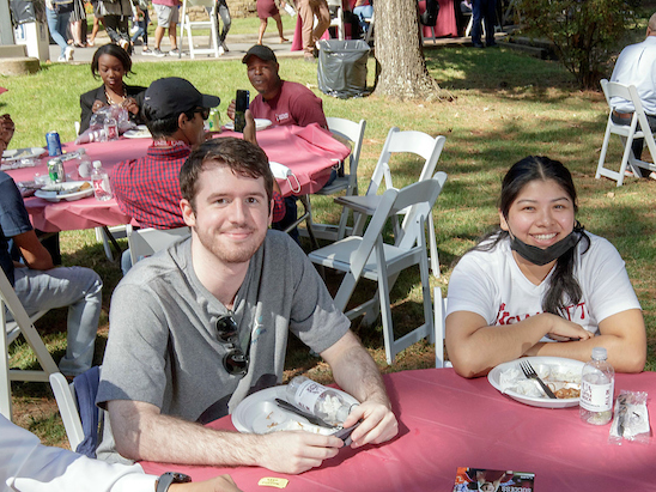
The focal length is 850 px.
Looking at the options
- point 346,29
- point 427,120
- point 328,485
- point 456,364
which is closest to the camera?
point 328,485

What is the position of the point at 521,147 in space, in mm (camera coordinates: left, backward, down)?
(-2110, -9211, -1063)

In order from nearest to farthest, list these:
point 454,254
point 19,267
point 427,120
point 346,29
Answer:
point 19,267 < point 454,254 < point 427,120 < point 346,29

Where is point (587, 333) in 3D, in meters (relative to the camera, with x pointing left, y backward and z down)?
(-0.85, -2.75, 0.29)

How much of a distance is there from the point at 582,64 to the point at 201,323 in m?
10.7

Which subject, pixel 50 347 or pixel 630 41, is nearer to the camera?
pixel 50 347

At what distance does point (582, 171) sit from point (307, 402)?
686cm

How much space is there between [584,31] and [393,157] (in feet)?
13.9

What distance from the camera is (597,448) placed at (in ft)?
6.72

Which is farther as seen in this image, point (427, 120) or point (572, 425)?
point (427, 120)

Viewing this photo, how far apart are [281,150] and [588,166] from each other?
163 inches

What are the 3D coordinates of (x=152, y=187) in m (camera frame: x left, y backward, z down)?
(0.91, -4.58, -0.30)

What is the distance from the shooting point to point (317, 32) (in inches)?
632

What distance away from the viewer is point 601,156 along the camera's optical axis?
26.9 feet

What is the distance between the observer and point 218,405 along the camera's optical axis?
2756 mm

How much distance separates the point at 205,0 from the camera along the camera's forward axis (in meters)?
20.4

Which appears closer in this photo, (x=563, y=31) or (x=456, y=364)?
(x=456, y=364)

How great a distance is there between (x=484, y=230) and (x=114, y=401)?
4.65 m

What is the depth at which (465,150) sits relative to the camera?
923 centimetres

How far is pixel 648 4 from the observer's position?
92.6 ft

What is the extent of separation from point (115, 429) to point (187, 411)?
1.38ft

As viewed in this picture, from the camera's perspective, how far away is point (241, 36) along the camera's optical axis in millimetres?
20497

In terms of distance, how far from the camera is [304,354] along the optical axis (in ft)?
16.1
